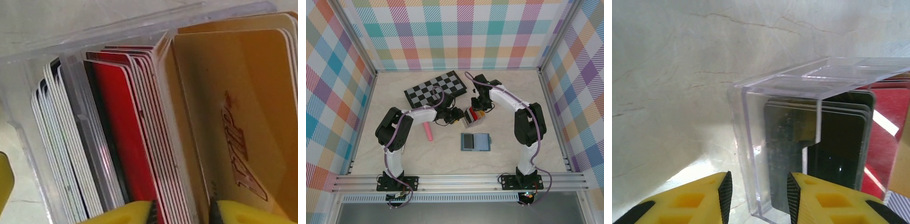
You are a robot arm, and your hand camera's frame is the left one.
Q: depth of the credit cards at (127, 139)
Report lengths in cm.
A: Estimated at 10.5 cm.
Q: From the camera, how far is the surface at (226, 82), in cm?
A: It's 9.7 cm away.
Q: What depth does the camera see the surface at (37, 13) at, in cm?
A: Estimated at 16.7 cm.
